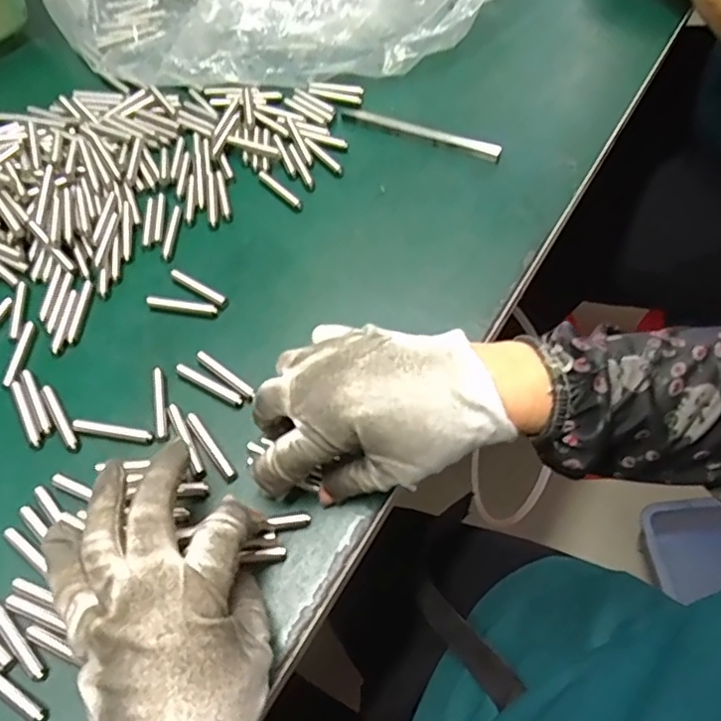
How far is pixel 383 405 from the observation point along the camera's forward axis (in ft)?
0.902

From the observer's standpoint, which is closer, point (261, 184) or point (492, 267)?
point (492, 267)

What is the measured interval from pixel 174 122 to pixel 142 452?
29.8cm

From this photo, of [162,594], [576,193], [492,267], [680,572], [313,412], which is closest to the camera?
[162,594]

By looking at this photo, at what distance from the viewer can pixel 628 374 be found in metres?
0.279

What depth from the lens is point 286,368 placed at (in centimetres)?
30.4

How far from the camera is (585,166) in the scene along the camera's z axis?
1.511 ft

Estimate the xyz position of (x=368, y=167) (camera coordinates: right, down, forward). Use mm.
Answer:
(7, -155, 469)

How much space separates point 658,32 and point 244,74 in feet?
1.267

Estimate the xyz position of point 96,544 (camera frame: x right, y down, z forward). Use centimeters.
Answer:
(-11.8, 8.2, 26.1)

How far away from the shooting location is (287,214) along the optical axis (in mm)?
444

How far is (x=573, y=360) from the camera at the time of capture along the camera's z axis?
0.905ft

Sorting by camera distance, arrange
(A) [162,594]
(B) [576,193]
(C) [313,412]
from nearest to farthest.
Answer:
(A) [162,594] < (C) [313,412] < (B) [576,193]

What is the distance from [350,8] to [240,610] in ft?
1.577

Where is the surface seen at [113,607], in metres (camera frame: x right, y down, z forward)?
(-0.105, 0.105, 0.250)

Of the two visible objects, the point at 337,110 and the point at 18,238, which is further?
the point at 337,110

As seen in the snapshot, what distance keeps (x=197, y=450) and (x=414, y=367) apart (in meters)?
0.139

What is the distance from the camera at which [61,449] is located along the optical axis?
0.344 m

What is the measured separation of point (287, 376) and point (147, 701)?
5.93 inches

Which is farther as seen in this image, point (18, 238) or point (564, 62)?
point (564, 62)

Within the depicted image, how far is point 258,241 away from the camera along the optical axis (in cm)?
42.9

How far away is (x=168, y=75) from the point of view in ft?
1.751

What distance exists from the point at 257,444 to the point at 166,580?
0.327ft
